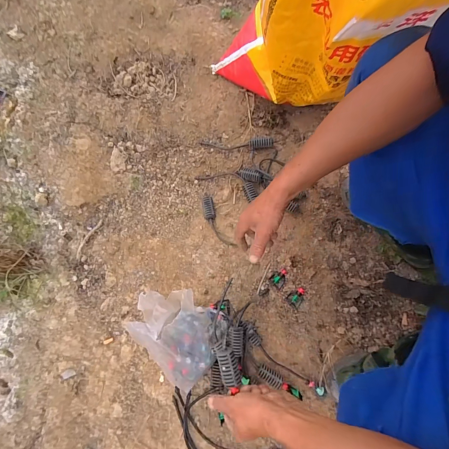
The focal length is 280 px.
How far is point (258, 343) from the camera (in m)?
0.593
